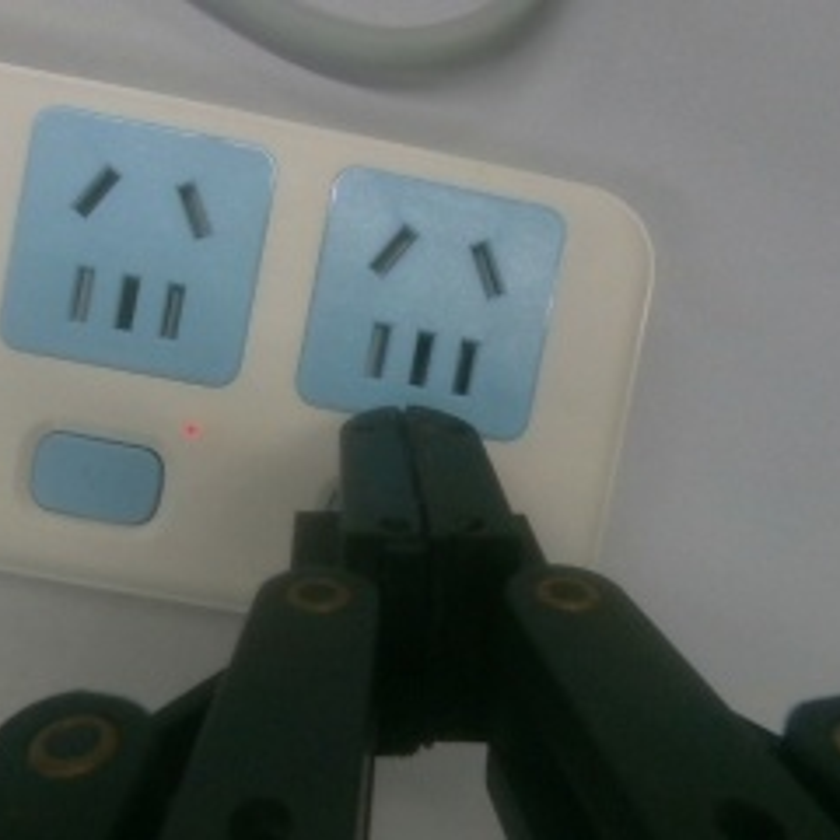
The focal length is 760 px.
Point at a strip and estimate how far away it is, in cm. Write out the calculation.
Pixel: (120, 435)
Endpoints: (46, 575), (131, 89)
Size in the image = sqrt((131 - 46)**2 + (575 - 89)**2) = 493 px
Physical size ~ 6.8 cm
Depth = focal length * physical size / size in the image = 760 * 6.8 / 493 = 10.5 cm
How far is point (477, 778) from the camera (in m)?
0.141
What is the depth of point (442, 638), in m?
0.076
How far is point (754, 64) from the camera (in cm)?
13.8
